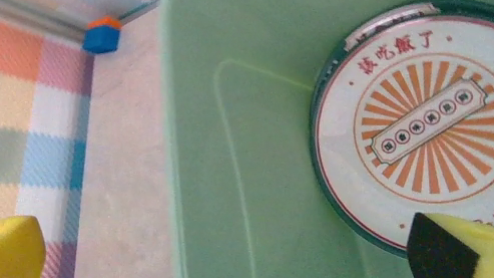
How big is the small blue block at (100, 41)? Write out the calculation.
Physical size ≈ 5.2 cm
Edge pixels: (98, 54), (104, 25)
Size in pixels = √((104 - 98)² + (54 - 25)²) = 30 px
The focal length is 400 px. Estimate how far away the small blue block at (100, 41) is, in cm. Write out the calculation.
Distance = focal length × physical size / size in pixels = 400 × 5.2 / 30 = 69.3 cm
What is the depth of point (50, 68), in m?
0.713
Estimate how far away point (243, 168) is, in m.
0.269
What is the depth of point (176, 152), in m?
0.235
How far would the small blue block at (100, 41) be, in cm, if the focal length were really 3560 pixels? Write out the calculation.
Distance = focal length × physical size / size in pixels = 3560 × 5.2 / 30 = 617.1 cm
